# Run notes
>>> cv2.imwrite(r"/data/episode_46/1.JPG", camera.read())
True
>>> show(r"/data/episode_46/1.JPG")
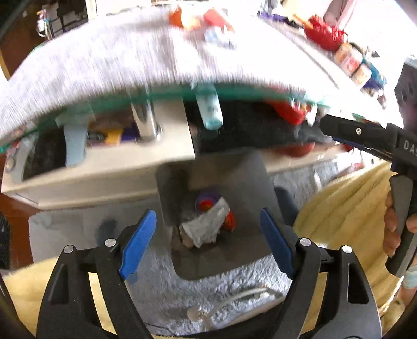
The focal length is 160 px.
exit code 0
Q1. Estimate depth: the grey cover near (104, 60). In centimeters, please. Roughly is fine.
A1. roughly 12 centimetres

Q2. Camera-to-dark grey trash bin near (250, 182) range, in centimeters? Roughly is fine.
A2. roughly 27 centimetres

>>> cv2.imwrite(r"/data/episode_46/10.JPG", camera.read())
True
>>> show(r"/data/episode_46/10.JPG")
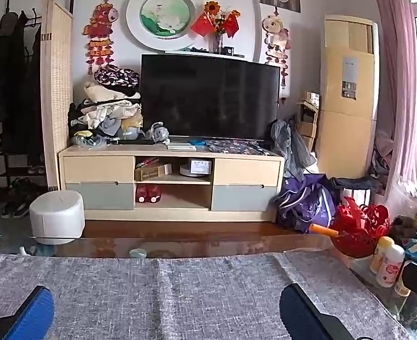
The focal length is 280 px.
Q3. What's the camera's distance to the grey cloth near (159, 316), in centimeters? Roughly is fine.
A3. roughly 46 centimetres

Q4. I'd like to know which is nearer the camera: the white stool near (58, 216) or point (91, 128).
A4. the white stool near (58, 216)

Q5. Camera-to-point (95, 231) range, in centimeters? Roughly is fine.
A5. roughly 161 centimetres

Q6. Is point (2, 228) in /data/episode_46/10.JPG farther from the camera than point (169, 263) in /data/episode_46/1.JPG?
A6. yes

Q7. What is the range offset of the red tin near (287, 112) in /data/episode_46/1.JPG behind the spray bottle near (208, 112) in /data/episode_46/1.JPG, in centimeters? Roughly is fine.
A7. roughly 7 centimetres

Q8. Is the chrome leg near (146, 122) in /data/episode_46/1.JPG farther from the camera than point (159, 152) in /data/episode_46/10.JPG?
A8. no

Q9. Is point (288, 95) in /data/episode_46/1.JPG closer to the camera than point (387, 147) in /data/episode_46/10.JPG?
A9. yes

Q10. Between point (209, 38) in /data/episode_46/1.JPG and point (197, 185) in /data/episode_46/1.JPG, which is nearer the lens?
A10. point (209, 38) in /data/episode_46/1.JPG

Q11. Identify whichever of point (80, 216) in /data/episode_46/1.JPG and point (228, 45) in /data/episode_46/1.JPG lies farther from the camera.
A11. point (80, 216) in /data/episode_46/1.JPG

